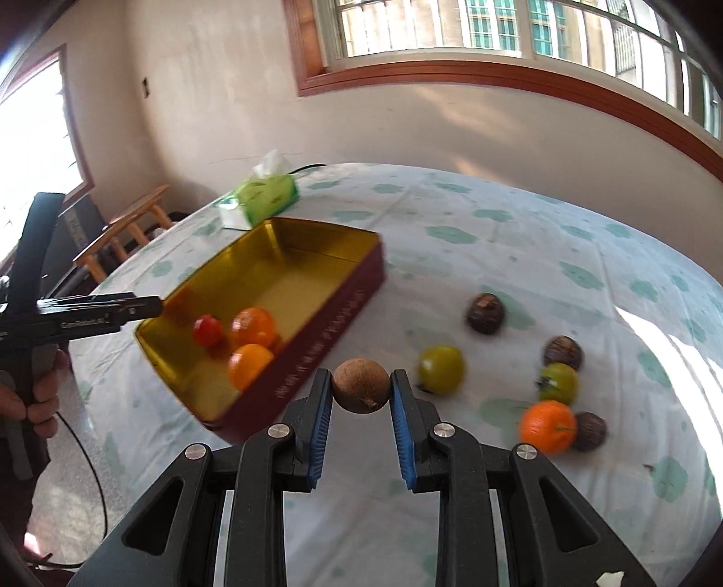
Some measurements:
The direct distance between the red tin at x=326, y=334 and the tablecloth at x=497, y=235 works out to 27.7 cm.
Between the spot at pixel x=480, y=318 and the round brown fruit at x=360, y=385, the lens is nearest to the round brown fruit at x=360, y=385.
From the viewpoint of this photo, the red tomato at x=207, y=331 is 24.5 cm away.
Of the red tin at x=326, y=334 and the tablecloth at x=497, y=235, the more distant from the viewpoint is the tablecloth.
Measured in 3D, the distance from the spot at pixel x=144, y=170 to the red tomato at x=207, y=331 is 287.3 cm.
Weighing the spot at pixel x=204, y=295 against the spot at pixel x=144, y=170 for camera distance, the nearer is the spot at pixel x=204, y=295.
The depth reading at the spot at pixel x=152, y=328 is 24.2 cm.
